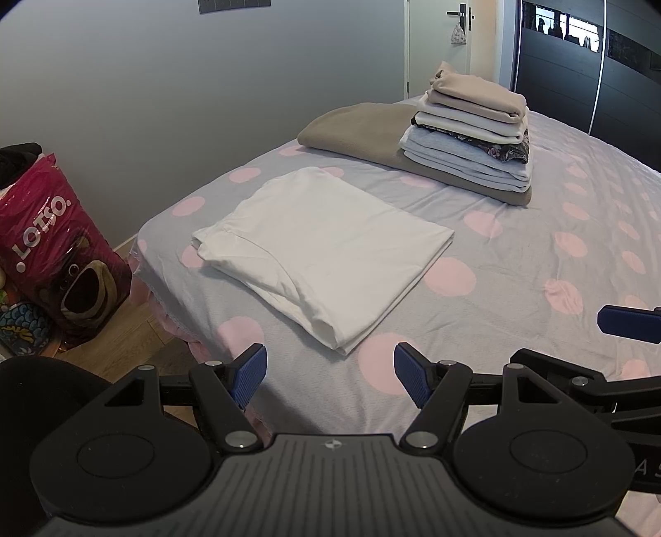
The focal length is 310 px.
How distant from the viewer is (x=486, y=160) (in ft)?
1.545

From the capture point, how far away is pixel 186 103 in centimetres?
110.7

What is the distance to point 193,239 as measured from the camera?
0.469 meters

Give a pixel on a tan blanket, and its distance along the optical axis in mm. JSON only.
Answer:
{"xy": [355, 132], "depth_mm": 637}

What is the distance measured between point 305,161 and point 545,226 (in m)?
0.512

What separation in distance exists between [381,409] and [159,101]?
1.383 meters

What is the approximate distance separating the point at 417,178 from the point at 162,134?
3.740 ft

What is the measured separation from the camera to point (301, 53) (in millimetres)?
1386

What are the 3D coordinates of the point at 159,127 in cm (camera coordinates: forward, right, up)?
(107.2, -74.8, 65.7)

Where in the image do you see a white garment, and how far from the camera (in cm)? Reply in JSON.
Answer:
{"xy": [326, 252], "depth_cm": 42.7}

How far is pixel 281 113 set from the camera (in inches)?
60.08

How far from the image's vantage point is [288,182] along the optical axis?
0.535 m

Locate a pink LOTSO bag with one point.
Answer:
(53, 248)

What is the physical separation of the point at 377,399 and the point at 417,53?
8.483 ft

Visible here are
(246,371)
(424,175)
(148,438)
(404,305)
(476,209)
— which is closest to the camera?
(148,438)

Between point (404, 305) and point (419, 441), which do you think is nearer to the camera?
point (419, 441)

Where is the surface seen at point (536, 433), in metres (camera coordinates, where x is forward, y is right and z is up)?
(0.052, 0.046, -0.035)

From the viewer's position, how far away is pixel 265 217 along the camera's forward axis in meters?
0.481

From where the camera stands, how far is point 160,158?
115.2 cm

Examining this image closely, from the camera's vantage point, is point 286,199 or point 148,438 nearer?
point 148,438
